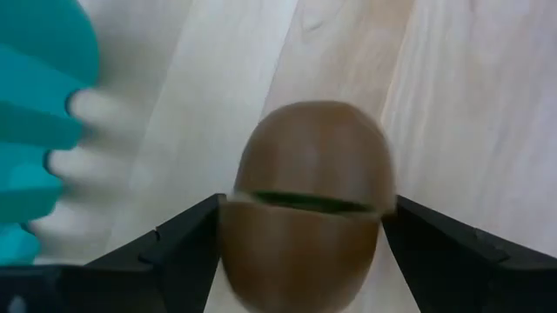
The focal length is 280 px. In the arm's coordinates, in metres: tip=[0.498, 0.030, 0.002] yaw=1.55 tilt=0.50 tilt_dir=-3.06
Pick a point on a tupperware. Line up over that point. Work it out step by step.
Tupperware: pixel (35, 114)
Where the gripper would land: (306, 208)
Error right in the image ≈ -0.091 m
Error up in the image ≈ 0.032 m
Image right, in the arm's axes = (cos(yaw), sin(yaw)) = (cos(1.55), sin(1.55)) = (0.021, 1.000)
Image up, in the arm's axes = (-sin(yaw), cos(yaw)) = (-1.000, 0.021)
Move = error right × image right + error up × image up = -0.091 × (0.021, 1.000) + 0.032 × (-1.000, 0.021) = (-0.034, -0.090) m
Goal = tip + move = (0.498, 0.030) + (-0.034, -0.090) = (0.464, -0.060) m
Distance to move = √((-0.034)² + (-0.090)²) = 0.096 m
Lined up before the move (within 0.02 m)? 0.096 ≥ 0.02, so no
